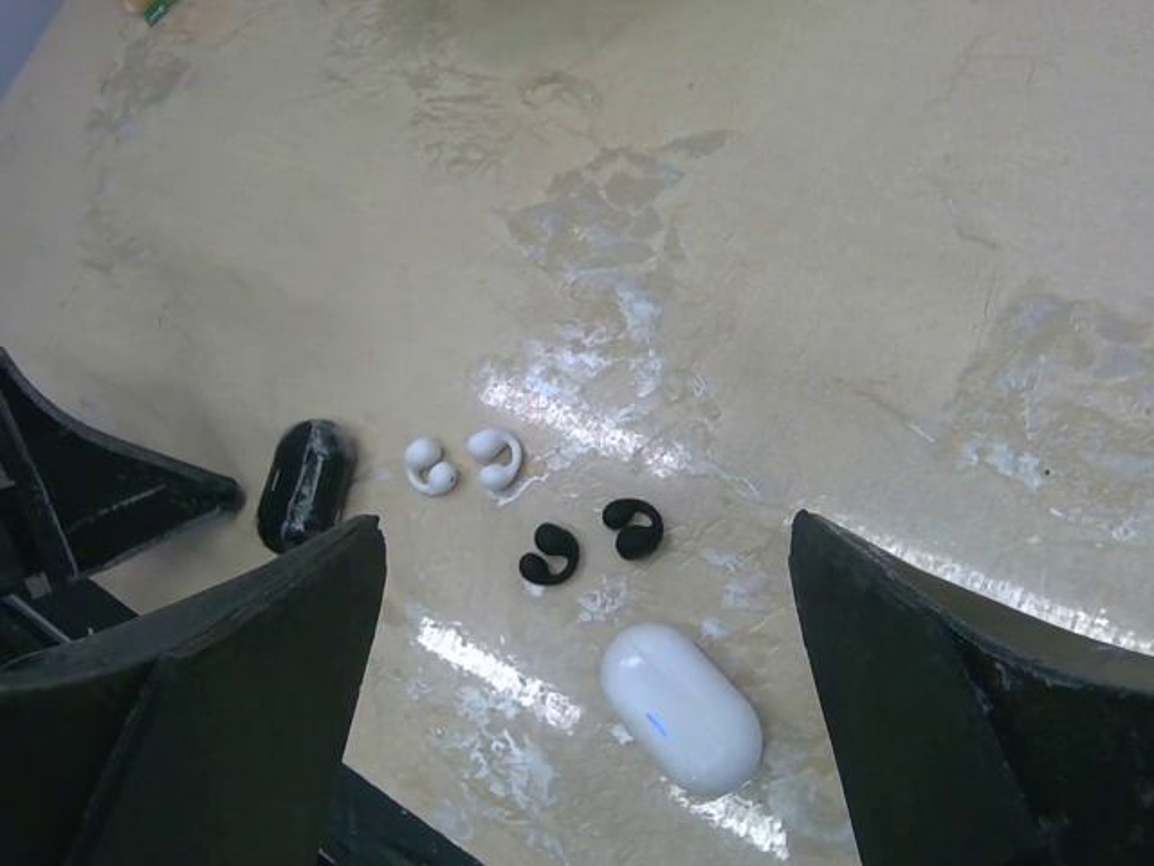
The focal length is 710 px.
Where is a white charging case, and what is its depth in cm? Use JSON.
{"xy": [675, 702], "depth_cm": 25.3}
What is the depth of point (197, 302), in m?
0.418
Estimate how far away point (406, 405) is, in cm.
35.1
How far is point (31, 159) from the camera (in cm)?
51.5
